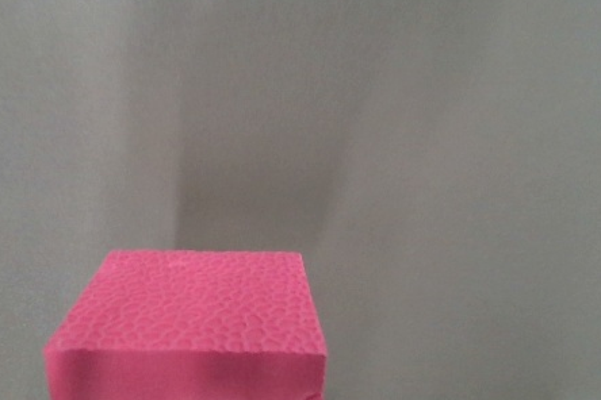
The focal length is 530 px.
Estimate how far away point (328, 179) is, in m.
0.231
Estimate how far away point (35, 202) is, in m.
0.222
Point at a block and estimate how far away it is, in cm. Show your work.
Location: (184, 361)
Endpoints: (52, 397), (321, 397)
Size in pixels = 321 - 52 = 269 px
Physical size: about 5.9 cm
Distance from the camera = focal length * physical size / size in pixels = 530 * 5.9 / 269 = 11.6 cm
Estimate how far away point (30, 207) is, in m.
0.222
